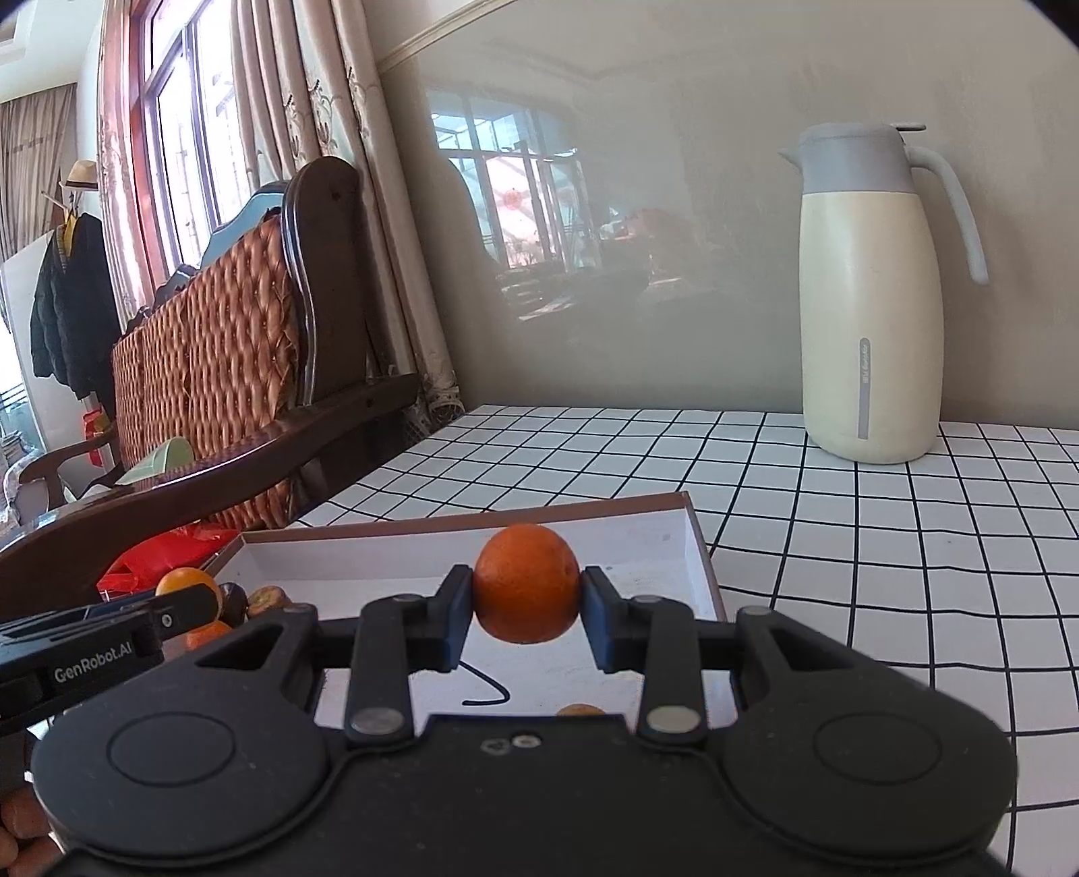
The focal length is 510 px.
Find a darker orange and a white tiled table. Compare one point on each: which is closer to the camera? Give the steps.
Darker orange: at (527, 584), depth ≈ 12.2 cm
White tiled table: at (877, 540), depth ≈ 25.8 cm
Comparison: 12.2 < 25.8
Closer: darker orange
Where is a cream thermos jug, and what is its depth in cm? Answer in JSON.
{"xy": [870, 297], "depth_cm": 28.8}
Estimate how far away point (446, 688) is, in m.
0.23
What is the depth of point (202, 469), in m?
0.43
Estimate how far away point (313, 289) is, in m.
0.57
